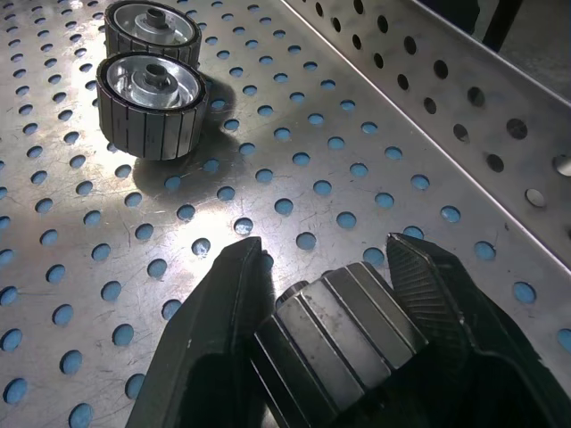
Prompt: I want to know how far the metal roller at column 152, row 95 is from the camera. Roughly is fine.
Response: 5 inches

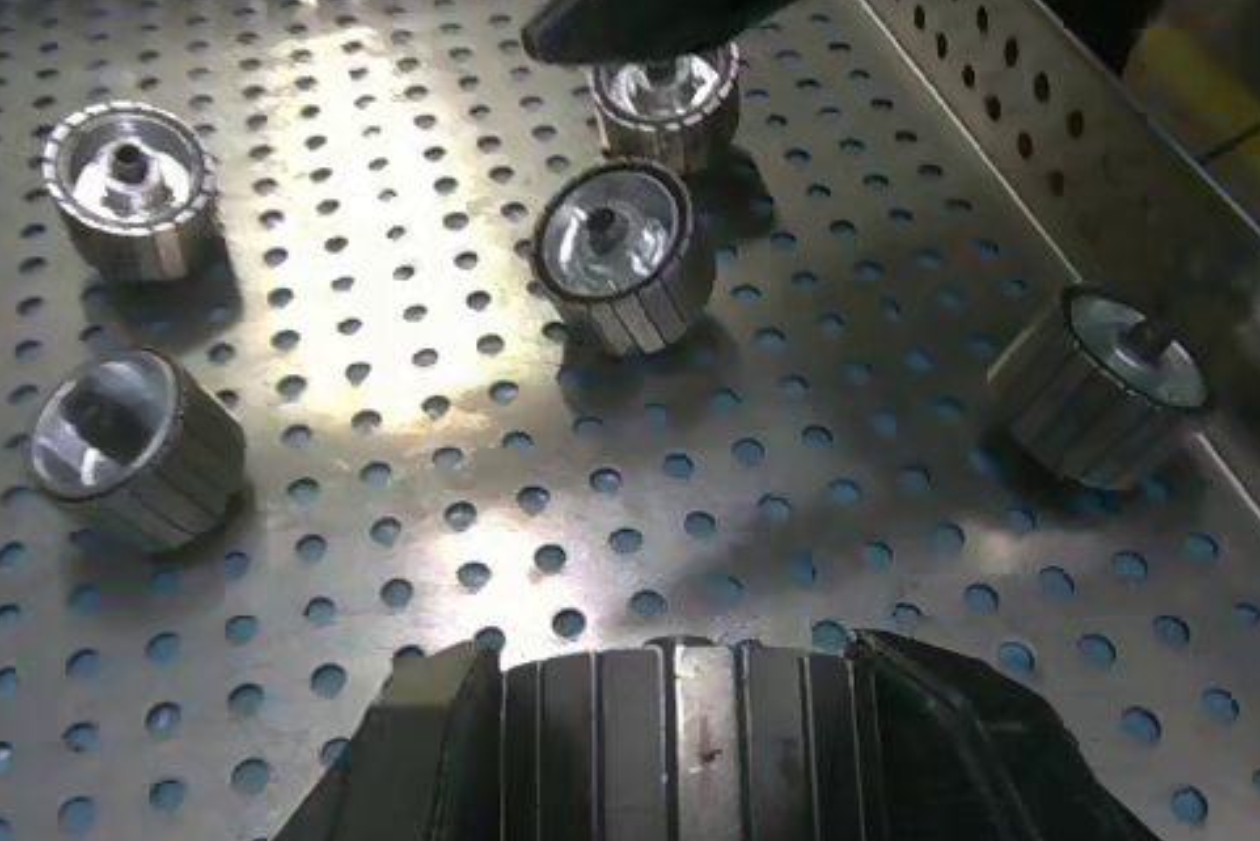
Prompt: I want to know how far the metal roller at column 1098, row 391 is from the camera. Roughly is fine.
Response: 7 inches

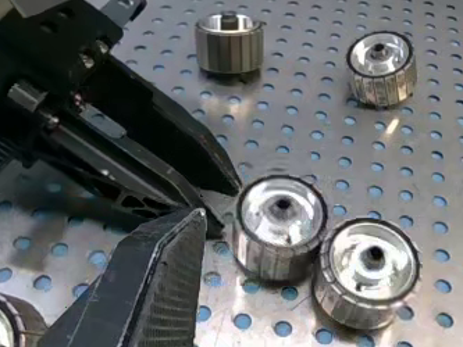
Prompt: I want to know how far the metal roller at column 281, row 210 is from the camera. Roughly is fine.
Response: 8 inches

